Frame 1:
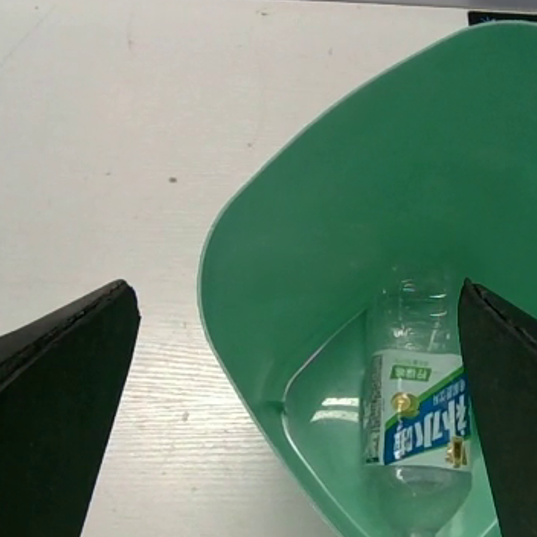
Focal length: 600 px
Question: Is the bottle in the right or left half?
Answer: right

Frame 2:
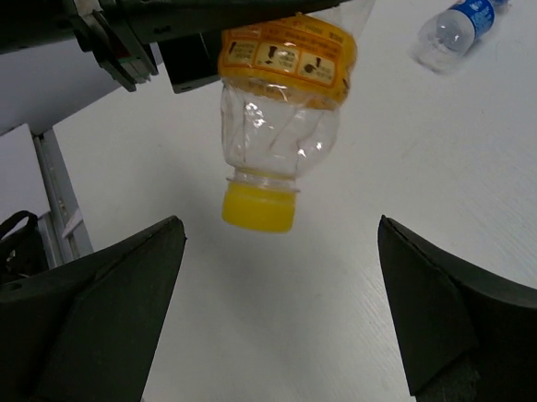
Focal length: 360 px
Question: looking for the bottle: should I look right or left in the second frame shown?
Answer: right

